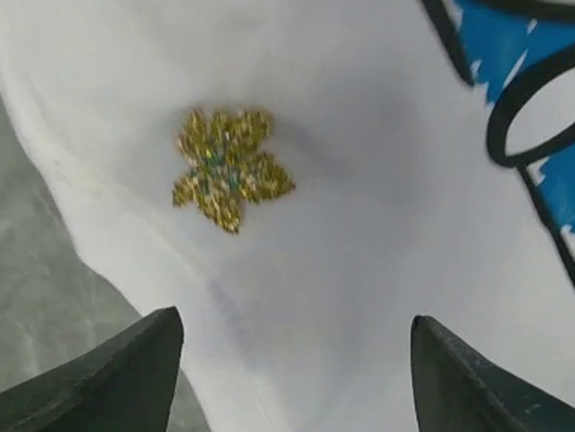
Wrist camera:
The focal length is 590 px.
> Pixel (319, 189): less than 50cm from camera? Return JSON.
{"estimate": true}
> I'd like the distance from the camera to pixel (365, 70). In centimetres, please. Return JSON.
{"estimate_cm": 20}
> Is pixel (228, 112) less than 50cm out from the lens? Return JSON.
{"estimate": true}
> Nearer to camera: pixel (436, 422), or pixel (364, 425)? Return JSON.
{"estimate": "pixel (436, 422)"}
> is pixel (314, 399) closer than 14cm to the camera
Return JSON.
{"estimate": false}
